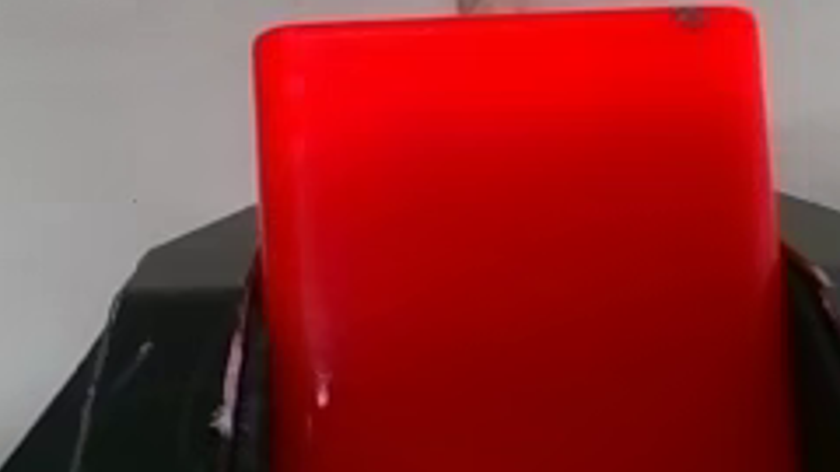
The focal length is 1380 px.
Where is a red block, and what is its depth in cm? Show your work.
Pixel: (526, 312)
Endpoints: (267, 289), (778, 265)
Size in the image = √((778 - 267)² + (289 - 265)²) = 512 px
Actual size ≈ 2.8 cm
Depth = focal length × actual size / size in the image = 1380 × 2.8 / 512 = 7.5 cm
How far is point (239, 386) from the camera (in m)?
0.070
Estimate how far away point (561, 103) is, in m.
0.077
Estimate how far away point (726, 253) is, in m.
0.076
